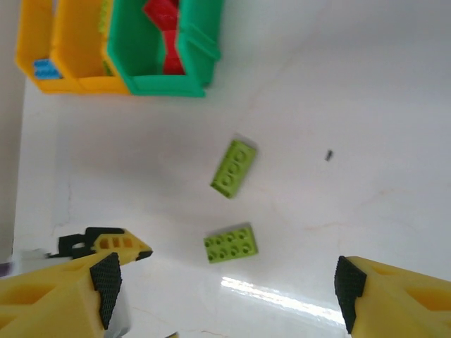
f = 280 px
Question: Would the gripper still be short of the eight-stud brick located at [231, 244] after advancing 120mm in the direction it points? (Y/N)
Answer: Y

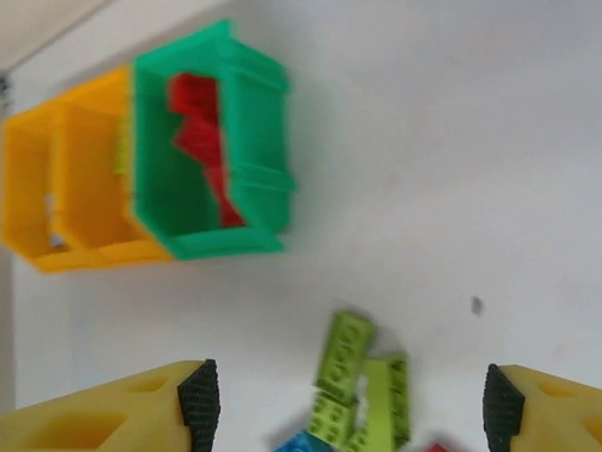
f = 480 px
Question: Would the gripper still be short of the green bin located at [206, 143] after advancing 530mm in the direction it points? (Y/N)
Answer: N

